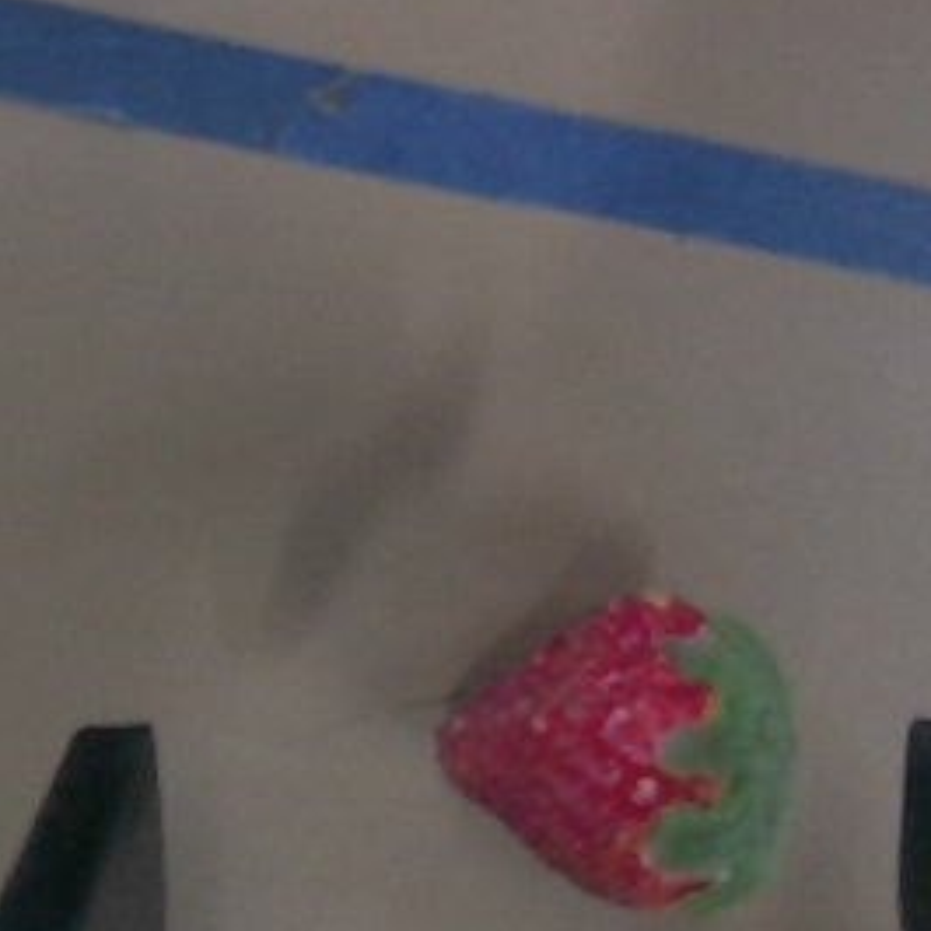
<question>With the gripper opened to 1 cm, will the red strawberry at (x=631, y=747) fit between the fingers?</question>
<answer>No.</answer>
<question>Say the depth of the red strawberry at (x=631, y=747). Report lengths in centimetres. Leave out the unit.</question>
<answer>16.0</answer>
